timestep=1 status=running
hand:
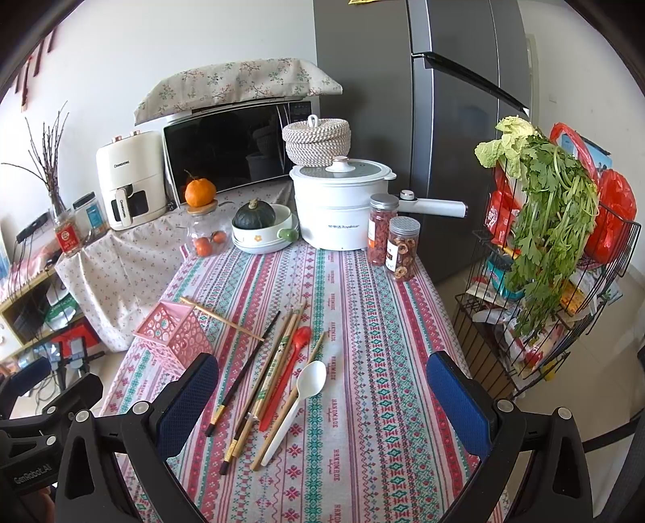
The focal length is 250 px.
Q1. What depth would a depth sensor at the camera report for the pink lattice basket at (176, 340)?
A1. Its depth is about 10.9 inches.

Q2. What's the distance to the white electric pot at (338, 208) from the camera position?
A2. 19.4 inches from the camera.

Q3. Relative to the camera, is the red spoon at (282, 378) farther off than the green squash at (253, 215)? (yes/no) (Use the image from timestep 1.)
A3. No

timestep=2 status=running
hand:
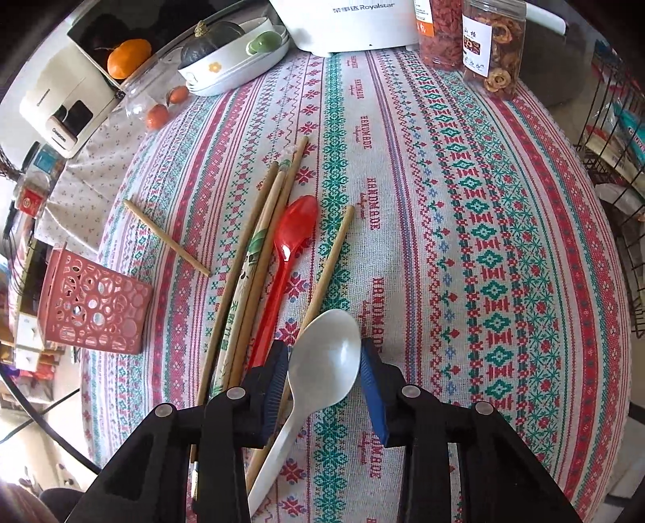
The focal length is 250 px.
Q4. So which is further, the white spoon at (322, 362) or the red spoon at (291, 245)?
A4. The more distant is the red spoon.

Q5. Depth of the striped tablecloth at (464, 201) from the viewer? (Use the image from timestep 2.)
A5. 5.1 inches, roughly.

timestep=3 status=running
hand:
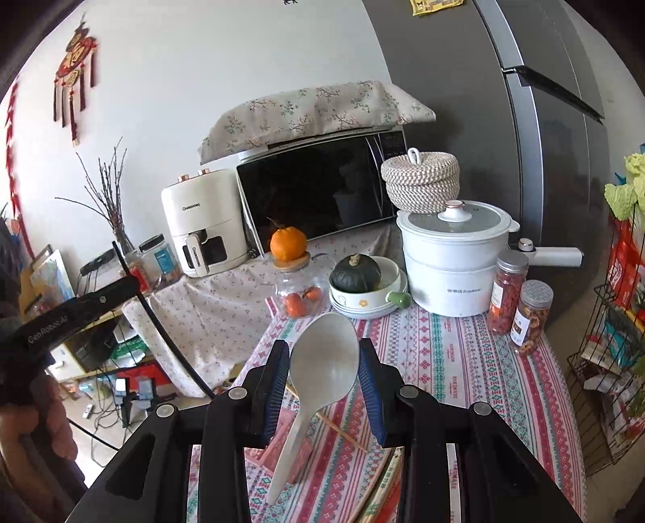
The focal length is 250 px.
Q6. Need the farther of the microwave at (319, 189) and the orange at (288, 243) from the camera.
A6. The microwave, it's more distant.

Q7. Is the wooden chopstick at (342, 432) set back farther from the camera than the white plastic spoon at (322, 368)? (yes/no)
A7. Yes

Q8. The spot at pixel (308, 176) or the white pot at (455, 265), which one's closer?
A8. Looks like the white pot at (455, 265).

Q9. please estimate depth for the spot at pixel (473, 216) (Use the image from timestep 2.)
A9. Maybe 5.0 inches.

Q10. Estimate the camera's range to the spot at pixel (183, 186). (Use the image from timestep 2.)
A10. About 8.5 inches.

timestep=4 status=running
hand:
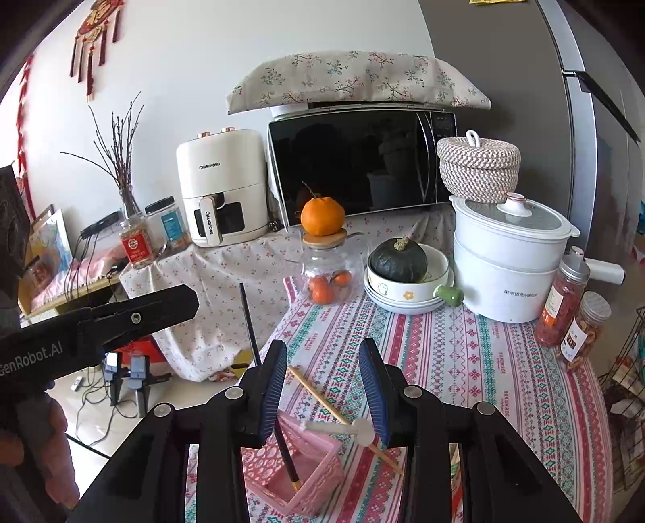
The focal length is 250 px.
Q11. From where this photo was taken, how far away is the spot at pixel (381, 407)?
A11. 3.0 inches or so.

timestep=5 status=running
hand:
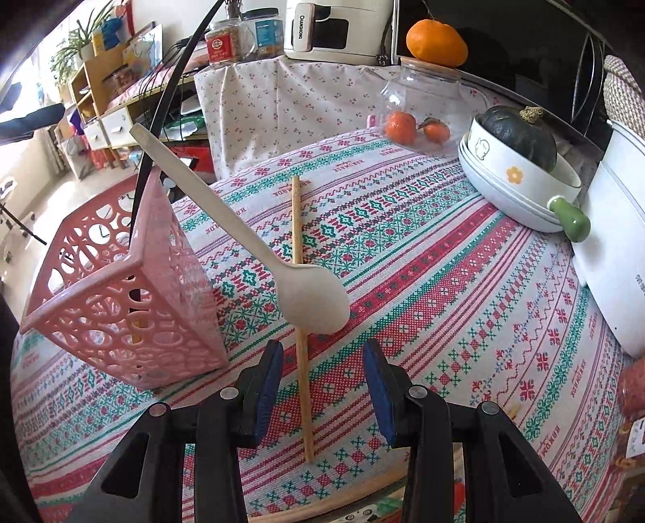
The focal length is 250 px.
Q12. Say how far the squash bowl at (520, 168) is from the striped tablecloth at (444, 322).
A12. Close to 6.5 inches.

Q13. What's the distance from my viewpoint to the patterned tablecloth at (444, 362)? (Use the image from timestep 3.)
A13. Its depth is about 14.3 inches.

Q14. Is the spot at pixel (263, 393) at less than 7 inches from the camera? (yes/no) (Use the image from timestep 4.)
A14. Yes

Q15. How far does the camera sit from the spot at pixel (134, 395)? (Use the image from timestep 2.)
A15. Around 6.5 inches.

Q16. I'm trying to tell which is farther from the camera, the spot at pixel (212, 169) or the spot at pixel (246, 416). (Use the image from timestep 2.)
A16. Probably the spot at pixel (212, 169).

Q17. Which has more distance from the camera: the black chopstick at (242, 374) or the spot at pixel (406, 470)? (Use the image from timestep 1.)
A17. That's the black chopstick at (242, 374).

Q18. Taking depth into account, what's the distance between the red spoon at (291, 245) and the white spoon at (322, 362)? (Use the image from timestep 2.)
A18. Just about 2.8 inches.

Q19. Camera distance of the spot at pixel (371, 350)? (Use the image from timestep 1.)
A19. About 14.2 inches.

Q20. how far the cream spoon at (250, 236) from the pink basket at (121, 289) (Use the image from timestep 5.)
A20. Best guess: 2.4 inches.

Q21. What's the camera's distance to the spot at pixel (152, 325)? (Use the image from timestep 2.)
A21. Somewhere near 7.0 inches.

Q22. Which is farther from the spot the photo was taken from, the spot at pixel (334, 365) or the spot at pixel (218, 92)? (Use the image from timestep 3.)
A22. The spot at pixel (218, 92) is further away.

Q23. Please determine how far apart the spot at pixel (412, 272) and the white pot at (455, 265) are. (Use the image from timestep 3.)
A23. I get 4.1 inches.

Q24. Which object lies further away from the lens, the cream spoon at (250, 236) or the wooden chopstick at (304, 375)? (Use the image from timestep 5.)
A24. The farther one is the wooden chopstick.

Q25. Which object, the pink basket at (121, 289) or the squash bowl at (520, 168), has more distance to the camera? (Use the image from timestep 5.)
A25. The squash bowl is the more distant one.

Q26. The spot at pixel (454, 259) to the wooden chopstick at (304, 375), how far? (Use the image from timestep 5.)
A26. Around 5.6 inches.

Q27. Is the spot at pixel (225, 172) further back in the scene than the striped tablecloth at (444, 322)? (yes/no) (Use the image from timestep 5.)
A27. Yes

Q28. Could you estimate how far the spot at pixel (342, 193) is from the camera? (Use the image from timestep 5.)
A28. About 8.6 inches from the camera.

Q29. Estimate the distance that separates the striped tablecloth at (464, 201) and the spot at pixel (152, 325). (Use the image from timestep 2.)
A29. Estimated: 10.1 inches.

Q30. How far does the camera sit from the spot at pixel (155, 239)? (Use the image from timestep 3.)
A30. It's 25.2 inches away.

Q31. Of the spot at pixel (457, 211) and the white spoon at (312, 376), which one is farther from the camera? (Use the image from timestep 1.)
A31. The spot at pixel (457, 211) is further.

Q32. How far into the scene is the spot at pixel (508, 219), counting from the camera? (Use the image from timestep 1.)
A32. Approximately 13.8 inches.

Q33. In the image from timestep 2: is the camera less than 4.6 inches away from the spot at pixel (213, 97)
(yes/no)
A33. No

